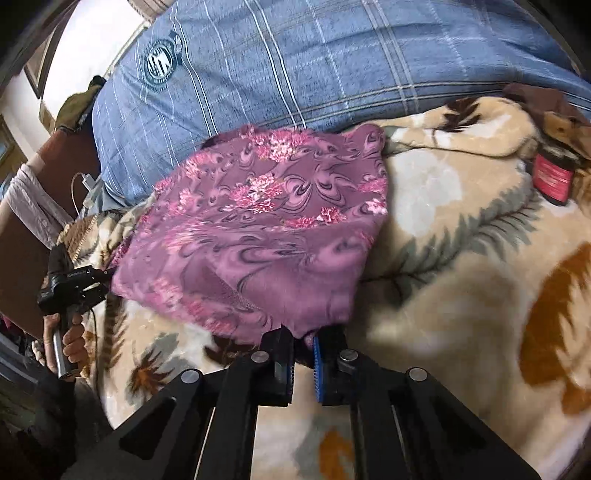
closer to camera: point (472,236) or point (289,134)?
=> That would be point (472,236).
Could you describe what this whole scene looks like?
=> A black two-jawed gripper reaches toward a purple floral cloth lying on a cream blanket with leaf and flower patterns. Behind the cloth is a large blue plaid item with a round emblem, and a small dark container with a red label sits on the right. At the left edge, a hand is holding a black device.
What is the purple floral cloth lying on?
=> A cream patterned blanket
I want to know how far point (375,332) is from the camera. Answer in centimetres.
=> Approximately 12.2cm.
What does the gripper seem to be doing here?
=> Grasping or folding a purple cloth
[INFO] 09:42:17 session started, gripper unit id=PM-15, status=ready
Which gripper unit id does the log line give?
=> The log line gives the gripper unit id as PM-15.
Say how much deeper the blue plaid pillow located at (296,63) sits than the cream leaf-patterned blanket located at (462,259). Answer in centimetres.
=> Roughly 11.1cm farther from the camera.
